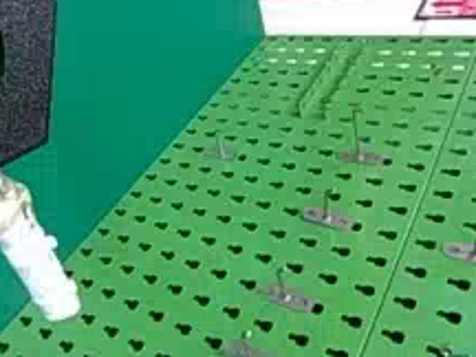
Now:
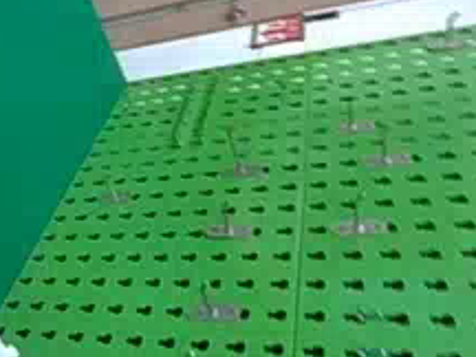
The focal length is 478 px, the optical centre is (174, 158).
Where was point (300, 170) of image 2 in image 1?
[427, 172]
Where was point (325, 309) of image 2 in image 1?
[406, 331]
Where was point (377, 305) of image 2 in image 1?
[471, 347]
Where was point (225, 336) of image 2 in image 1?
[291, 324]
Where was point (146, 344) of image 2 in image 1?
[211, 307]
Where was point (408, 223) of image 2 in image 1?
out of view
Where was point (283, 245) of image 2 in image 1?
[381, 249]
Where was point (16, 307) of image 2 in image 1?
[106, 234]
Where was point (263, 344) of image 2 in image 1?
[327, 346]
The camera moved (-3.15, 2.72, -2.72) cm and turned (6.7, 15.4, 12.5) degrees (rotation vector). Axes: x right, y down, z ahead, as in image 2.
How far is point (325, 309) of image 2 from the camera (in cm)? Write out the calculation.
Match in image 1: (406, 331)
Lens distortion: small
With the camera's turn undone = (406, 331) rotated by (-6.7, -15.4, -12.5) degrees = (304, 338)
Parallax in y = 338 - 309 = 29 px
Pixels from centre = 338 - 158 = 180 px
Depth = (focal length * move down - pixels from centre * move ahead) / parallax = (478 * 2.72 - 180 * (-2.72)) / 29 = (1300.16 - (-489.6)) / 29 = 1789.76 / 29 = 61.7 cm
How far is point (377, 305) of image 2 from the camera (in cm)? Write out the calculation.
Match in image 1: (471, 347)
Lens distortion: too large to triangulate
Depth by eye: about 60.8 cm
